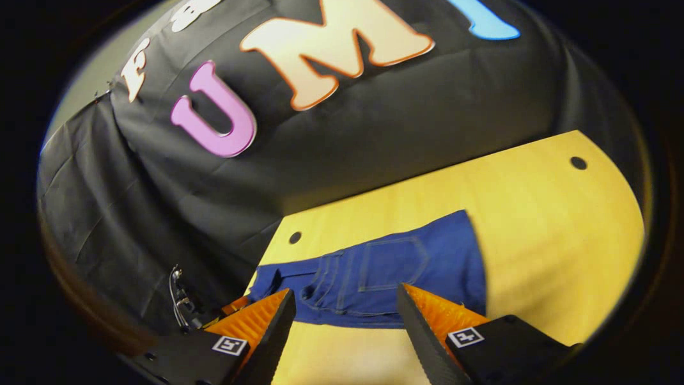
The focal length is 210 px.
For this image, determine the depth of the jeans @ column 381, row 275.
354 mm

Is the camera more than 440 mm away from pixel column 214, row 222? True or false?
true

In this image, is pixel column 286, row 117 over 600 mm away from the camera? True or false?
false

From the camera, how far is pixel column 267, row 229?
776 mm

